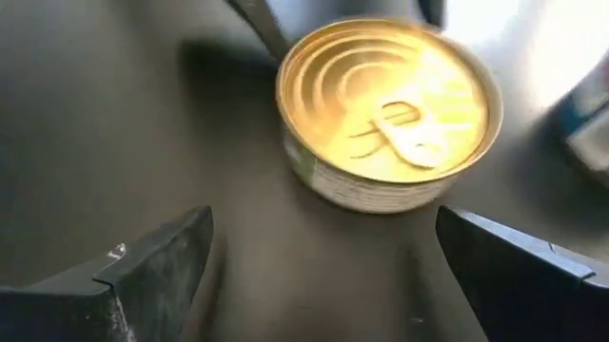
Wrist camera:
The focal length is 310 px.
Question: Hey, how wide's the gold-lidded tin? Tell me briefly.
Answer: I'd put it at 86 mm.

